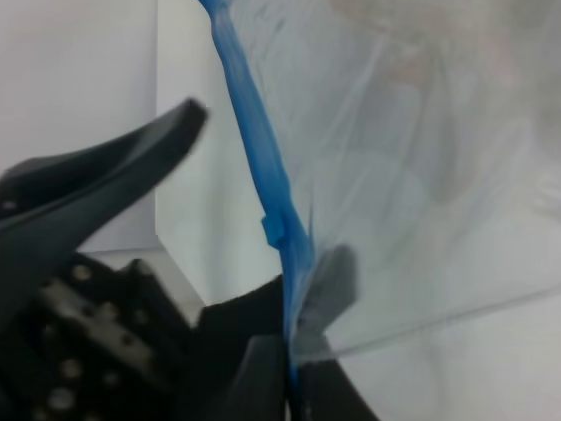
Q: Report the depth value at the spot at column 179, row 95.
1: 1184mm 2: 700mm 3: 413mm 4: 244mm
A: 2
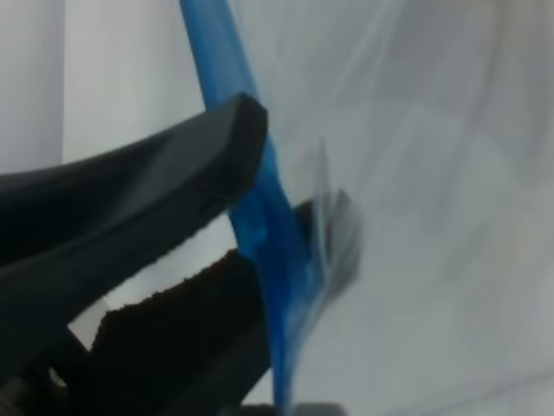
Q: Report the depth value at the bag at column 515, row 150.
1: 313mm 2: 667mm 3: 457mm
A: 1
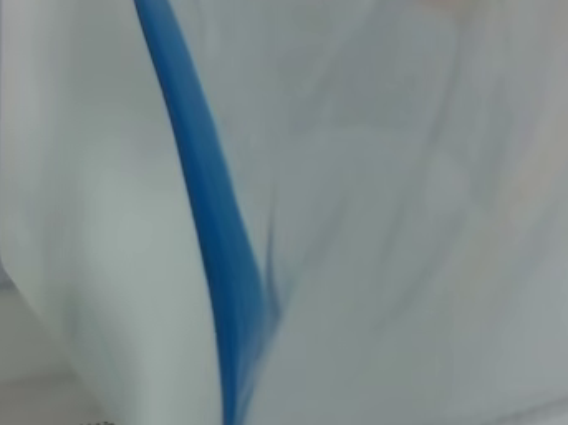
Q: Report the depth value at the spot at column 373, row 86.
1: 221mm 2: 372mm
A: 2
